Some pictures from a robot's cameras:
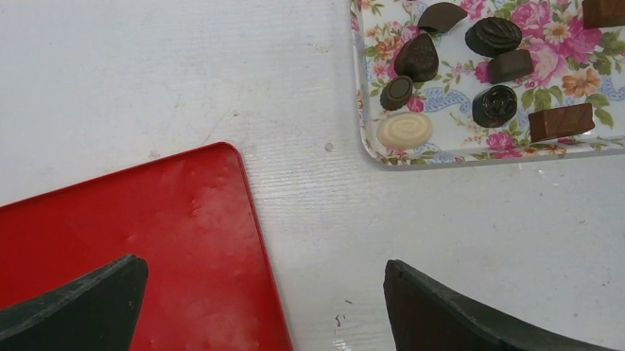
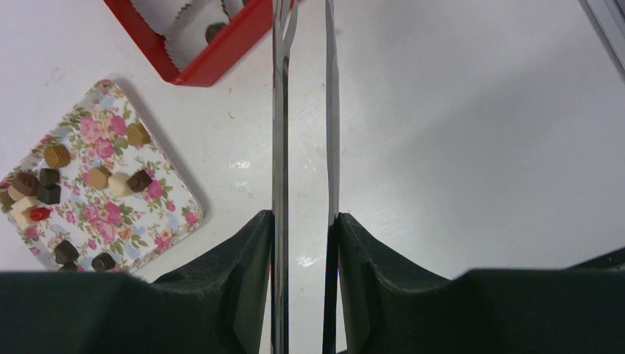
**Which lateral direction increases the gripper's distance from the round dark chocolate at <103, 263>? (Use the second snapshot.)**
right

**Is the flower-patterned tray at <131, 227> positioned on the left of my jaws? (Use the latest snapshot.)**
yes

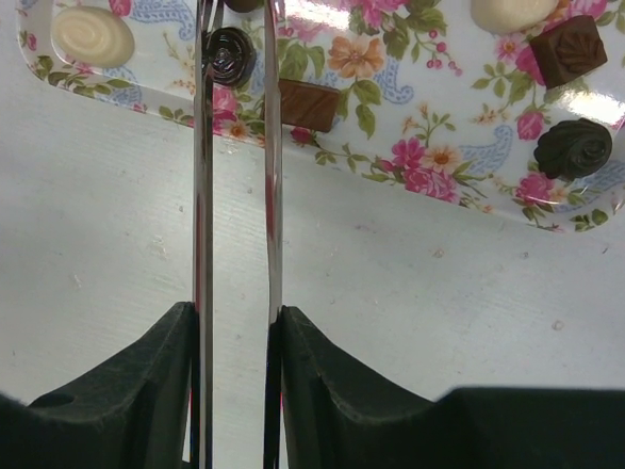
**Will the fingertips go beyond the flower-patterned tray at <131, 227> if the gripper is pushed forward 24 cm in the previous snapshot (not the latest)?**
yes

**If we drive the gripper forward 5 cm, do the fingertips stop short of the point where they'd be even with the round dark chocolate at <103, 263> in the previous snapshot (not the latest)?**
yes

